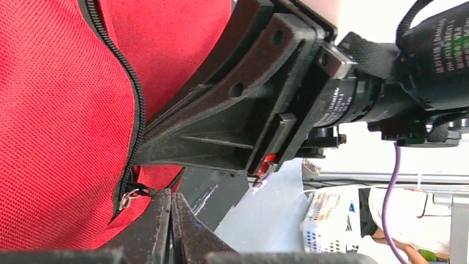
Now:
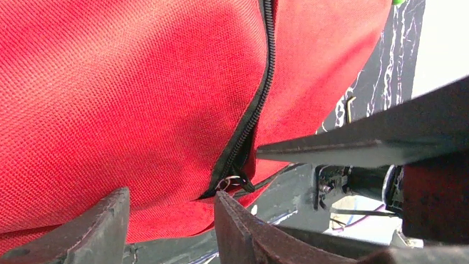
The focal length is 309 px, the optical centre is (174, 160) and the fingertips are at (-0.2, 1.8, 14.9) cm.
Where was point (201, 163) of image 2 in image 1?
[100, 196]
